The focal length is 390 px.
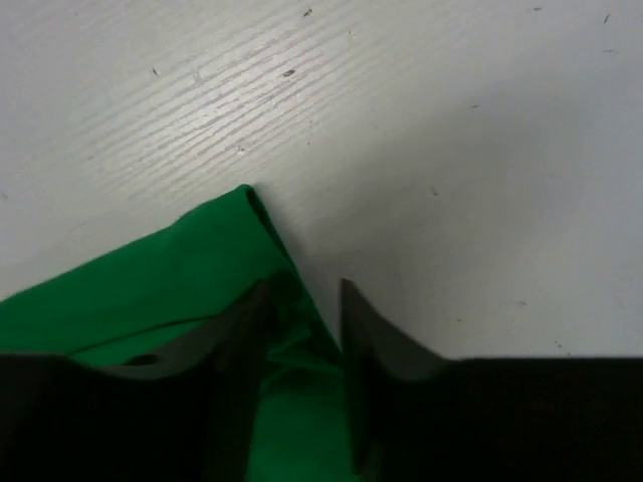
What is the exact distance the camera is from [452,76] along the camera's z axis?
0.494 feet

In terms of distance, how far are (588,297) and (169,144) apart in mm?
192

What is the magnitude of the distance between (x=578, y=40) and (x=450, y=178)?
0.226 ft

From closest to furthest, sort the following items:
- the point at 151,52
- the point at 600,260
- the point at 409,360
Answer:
the point at 409,360, the point at 151,52, the point at 600,260

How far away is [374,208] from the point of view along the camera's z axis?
0.534 feet

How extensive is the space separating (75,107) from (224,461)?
5.64 inches

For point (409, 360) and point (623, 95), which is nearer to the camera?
point (409, 360)

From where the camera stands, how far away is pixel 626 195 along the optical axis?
163 millimetres

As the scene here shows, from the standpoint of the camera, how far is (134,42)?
5.74 inches

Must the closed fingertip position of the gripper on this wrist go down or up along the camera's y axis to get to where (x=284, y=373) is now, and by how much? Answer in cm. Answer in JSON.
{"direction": "down", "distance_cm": 3.8}

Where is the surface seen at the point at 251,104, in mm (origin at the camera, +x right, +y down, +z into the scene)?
(-27, -55, 152)

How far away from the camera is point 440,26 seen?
0.479 ft

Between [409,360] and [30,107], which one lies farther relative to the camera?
[30,107]

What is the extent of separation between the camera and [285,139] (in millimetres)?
155

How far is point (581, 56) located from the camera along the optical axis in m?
0.150

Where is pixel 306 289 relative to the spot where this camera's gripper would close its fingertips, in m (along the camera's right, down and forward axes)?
(0.000, 0.002, 0.022)

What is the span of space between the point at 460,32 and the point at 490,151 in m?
0.046

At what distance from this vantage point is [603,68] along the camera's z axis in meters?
0.151

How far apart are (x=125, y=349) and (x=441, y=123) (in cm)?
16.3

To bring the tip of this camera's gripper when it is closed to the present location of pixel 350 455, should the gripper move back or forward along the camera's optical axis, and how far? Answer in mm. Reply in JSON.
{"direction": "forward", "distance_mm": 27}

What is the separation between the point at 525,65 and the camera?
150mm

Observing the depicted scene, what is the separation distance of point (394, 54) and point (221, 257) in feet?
0.338

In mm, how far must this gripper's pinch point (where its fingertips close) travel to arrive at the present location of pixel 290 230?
29

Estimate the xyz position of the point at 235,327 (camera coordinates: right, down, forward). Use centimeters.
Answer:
(-2.1, 2.0, 9.6)

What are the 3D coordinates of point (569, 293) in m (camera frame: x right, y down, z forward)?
(0.110, 0.021, 0.174)

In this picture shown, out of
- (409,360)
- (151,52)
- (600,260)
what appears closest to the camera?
(409,360)

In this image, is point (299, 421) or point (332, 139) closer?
point (332, 139)
